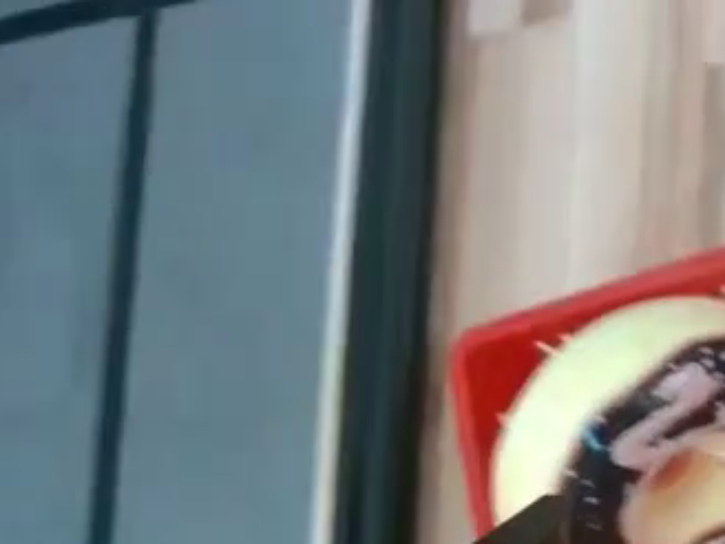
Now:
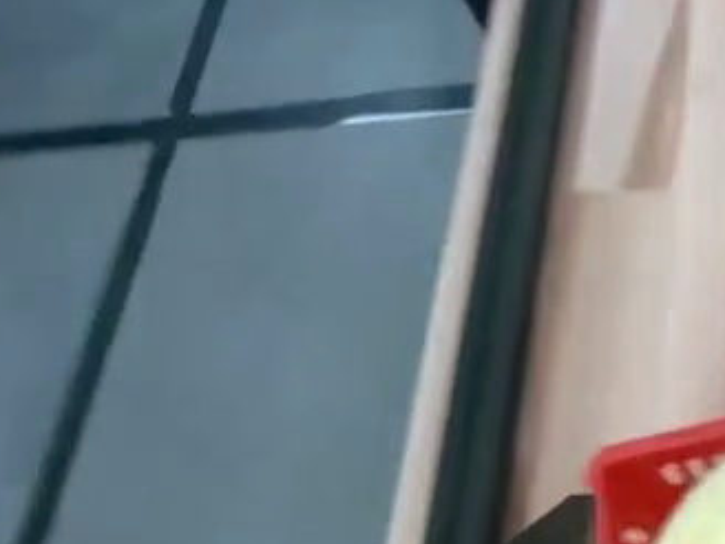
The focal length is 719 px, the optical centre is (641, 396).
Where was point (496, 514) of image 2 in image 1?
[414, 395]
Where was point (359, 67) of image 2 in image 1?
out of view
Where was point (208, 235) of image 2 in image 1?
[208, 111]
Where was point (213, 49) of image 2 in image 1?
out of view
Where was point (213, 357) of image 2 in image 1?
[235, 239]
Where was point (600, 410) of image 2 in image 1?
[508, 279]
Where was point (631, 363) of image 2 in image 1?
[537, 226]
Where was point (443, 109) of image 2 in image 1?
out of view
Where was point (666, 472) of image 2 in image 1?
[532, 349]
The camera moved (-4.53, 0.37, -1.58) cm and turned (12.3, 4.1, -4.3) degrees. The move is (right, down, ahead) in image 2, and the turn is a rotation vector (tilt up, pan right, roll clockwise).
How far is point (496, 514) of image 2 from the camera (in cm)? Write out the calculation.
Match in image 1: (414, 395)
Lens distortion: small
With the camera's turn undone = (414, 395) rotated by (-12.3, -4.1, 4.3) degrees = (345, 534)
Parallax in x = 345 - 496 = -151 px
Pixels from centre = 345 - 641 = -296 px
Depth = (focal length * move right - pixels from centre * move ahead) / parallax = (719 * (-4.53) - (-296) * (-1.58)) / (-151) = (-3257.07 - 467.68) / (-151) = -3724.75 / (-151) = 24.7 cm
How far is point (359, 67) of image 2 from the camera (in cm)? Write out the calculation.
Match in image 1: out of view, so can't triangulate
Depth: about 162.1 cm
